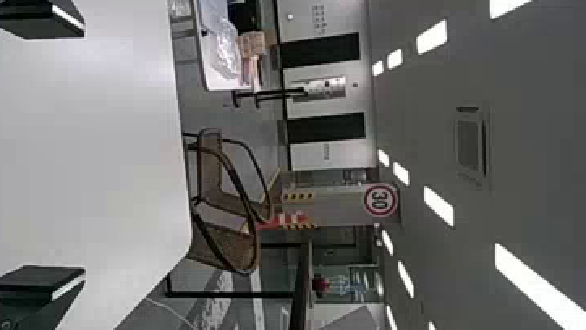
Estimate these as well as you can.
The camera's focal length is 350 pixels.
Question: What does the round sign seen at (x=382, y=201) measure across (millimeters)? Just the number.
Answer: 425

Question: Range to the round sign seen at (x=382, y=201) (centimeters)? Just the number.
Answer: 467

